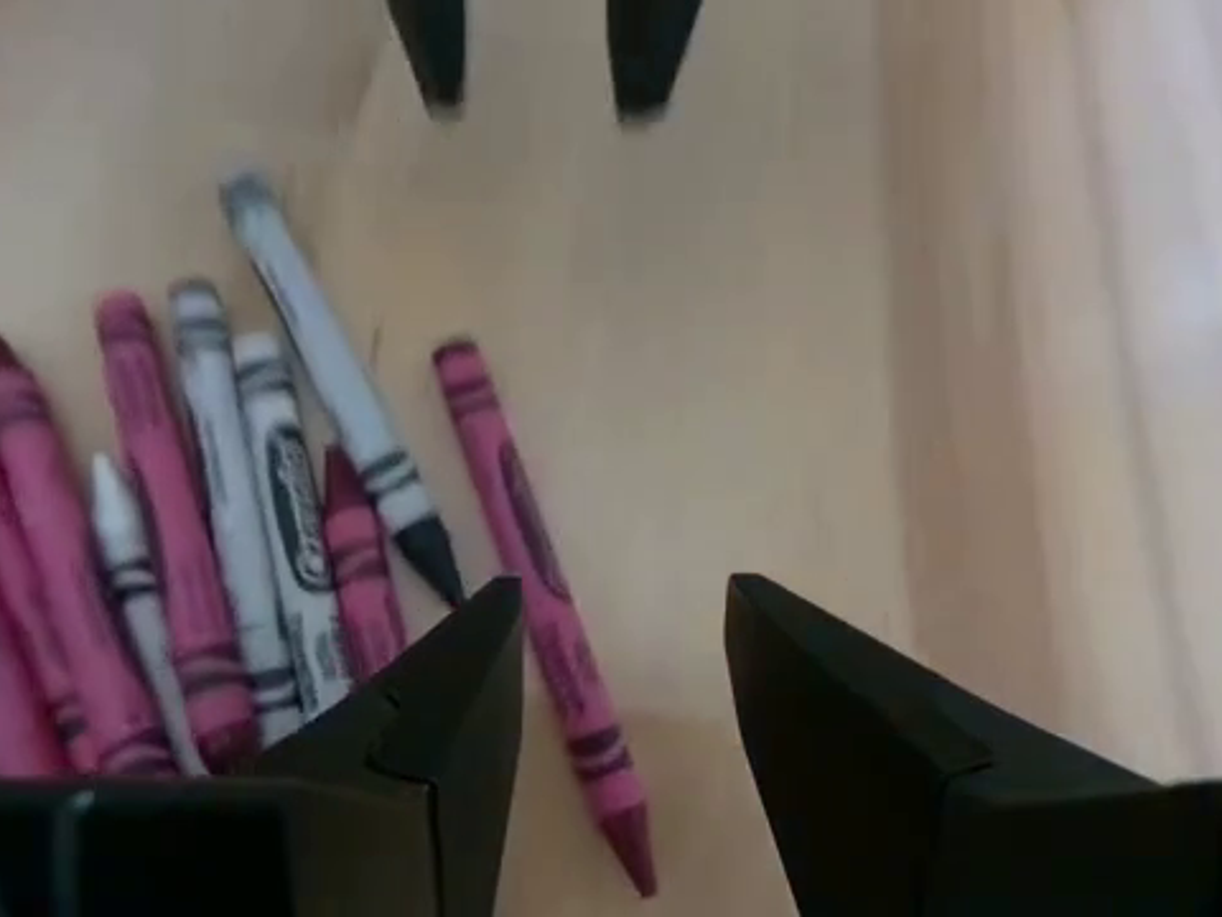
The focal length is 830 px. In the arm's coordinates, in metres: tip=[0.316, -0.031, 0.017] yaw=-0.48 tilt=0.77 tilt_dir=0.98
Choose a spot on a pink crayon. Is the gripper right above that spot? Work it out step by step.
Pink crayon: at (581, 704)
Going straight down, the gripper lands at: (607, 642)
Offset right in the picture: about -0.005 m
Offset up in the picture: about -0.010 m
Picture right, in the arm's axes = (cos(yaw), sin(yaw)) = (cos(-0.48), sin(-0.48)) = (0.887, -0.462)
Picture up, in the arm's axes = (-sin(yaw), cos(yaw)) = (0.462, 0.887)
Move = offset right * picture right + offset up * picture up = -0.005 * (0.887, -0.462) + (-0.010) * (0.462, 0.887) = (-0.009, -0.007) m
Goal = tip + move = (0.316, -0.031) + (-0.009, -0.007) = (0.307, -0.038) m
Distance to move = sqrt((-0.009)^2 + (-0.007)^2) = 0.011 m
Lined up (within 0.02 m)? 0.011 < 0.02, so yes
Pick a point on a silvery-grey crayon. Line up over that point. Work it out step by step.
Silvery-grey crayon: at (390, 475)
Going straight down, the gripper lands at: (607, 642)
Offset right in the picture: about -0.036 m
Offset up in the picture: about 0.024 m
Picture right, in the arm's axes = (cos(yaw), sin(yaw)) = (cos(-0.48), sin(-0.48)) = (0.887, -0.462)
Picture up, in the arm's axes = (-sin(yaw), cos(yaw)) = (0.462, 0.887)
Move = offset right * picture right + offset up * picture up = -0.036 * (0.887, -0.462) + 0.024 * (0.462, 0.887) = (-0.021, 0.038) m
Goal = tip + move = (0.316, -0.031) + (-0.021, 0.038) = (0.295, 0.007) m
Distance to move = sqrt((-0.021)^2 + 0.038^2) = 0.043 m
Lined up before moving (within 0.02 m)? 0.043 >= 0.02, so no
